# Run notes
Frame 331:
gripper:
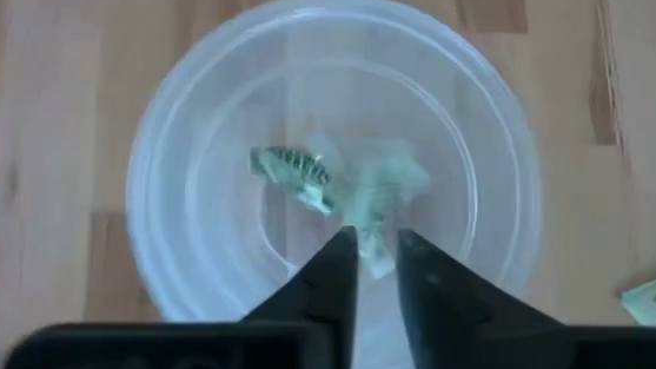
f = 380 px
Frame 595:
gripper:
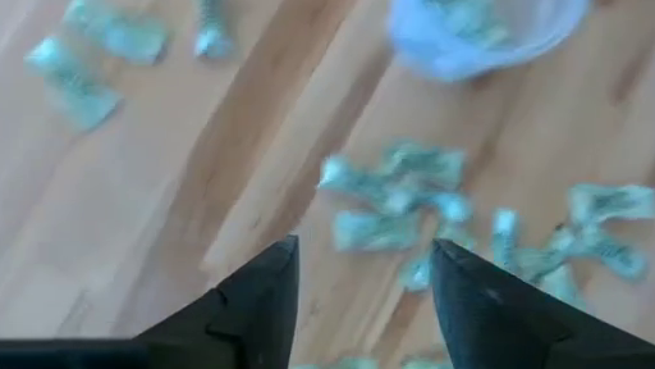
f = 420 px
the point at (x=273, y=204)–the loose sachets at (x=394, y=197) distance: 3 inches
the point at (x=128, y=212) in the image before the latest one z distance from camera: 7 inches
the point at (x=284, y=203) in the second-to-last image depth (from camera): 7 inches
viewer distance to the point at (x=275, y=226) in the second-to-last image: 7 inches
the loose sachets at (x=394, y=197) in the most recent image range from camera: 12 inches
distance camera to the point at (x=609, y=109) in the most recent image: 13 inches
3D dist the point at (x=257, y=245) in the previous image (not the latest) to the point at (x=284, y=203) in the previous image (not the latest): 1 inch
